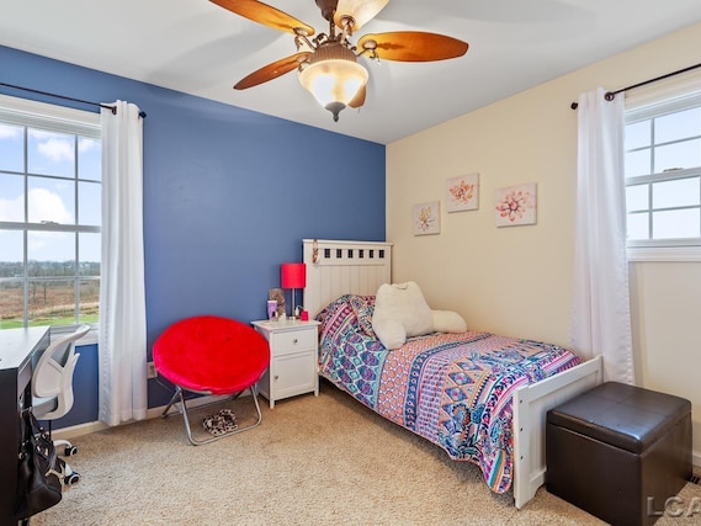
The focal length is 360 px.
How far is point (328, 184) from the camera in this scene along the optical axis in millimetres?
3674

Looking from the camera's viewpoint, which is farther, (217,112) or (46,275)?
(217,112)

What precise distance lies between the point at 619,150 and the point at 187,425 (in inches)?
128

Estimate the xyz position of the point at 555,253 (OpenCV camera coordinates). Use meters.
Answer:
(1.50, -0.07, 2.69)

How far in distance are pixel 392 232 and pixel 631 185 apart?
84.9 inches

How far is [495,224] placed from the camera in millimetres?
3046

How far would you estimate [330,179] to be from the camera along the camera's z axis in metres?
3.69

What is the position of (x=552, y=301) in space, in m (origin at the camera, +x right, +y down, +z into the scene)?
(1.49, 0.28, 2.70)

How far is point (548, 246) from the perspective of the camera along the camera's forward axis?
272 cm

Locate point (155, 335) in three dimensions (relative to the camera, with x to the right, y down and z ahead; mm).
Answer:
(-1484, 553, 2699)

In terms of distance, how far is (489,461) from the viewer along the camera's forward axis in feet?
5.81

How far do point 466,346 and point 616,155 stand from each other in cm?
154

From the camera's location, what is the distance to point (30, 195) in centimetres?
233

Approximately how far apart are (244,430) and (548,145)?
3.01 m

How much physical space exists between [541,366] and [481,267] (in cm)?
119

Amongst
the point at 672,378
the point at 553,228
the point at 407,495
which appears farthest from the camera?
the point at 553,228

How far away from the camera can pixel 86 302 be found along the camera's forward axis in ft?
8.29

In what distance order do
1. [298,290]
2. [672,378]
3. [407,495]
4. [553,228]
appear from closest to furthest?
1. [407,495]
2. [672,378]
3. [553,228]
4. [298,290]

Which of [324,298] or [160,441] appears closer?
[160,441]

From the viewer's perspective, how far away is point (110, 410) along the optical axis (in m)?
2.39

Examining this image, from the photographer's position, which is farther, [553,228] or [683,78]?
[553,228]

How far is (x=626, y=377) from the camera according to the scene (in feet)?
7.46

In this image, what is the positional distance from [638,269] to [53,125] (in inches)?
155
